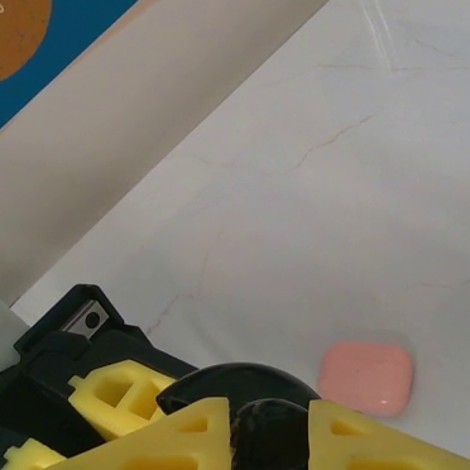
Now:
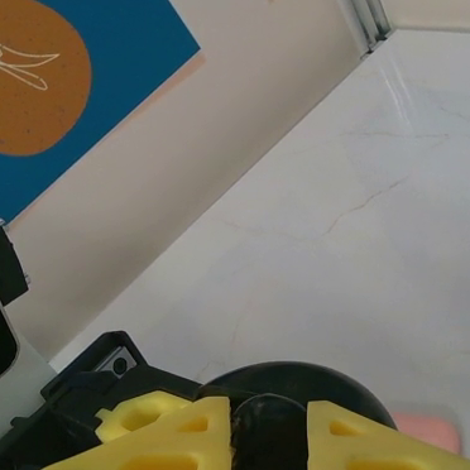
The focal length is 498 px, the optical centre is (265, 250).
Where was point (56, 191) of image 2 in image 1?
[19, 123]
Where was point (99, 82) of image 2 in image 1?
[60, 6]
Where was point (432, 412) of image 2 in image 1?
[389, 341]
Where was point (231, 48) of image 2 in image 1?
out of view
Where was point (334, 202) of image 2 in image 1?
[304, 137]
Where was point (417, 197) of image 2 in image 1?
[387, 132]
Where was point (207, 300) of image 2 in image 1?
[176, 235]
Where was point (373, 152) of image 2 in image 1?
[346, 86]
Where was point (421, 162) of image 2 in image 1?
[393, 96]
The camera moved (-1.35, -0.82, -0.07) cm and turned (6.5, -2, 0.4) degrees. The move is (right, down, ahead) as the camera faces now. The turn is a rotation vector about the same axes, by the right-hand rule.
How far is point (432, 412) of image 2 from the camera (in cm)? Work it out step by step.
Same point in image 1: (389, 341)
Lens distortion: small
Corrected for the turn = (389, 341) rotated by (-6.5, 2, -0.4) degrees = (412, 401)
Parallax in x = 412 - 432 = -20 px
Pixels from centre = 412 - 265 = 147 px
Depth = (focal length × move right - pixels from centre × move ahead) / parallax = (498 × (-1.35) - 147 × (-0.07)) / (-20) = (-672.3 - (-10.29)) / (-20) = -662.01 / (-20) = 33.1 cm
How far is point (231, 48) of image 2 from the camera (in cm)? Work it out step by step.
Same point in image 1: out of view, so can't triangulate
Depth by eye ≈ 62.7 cm
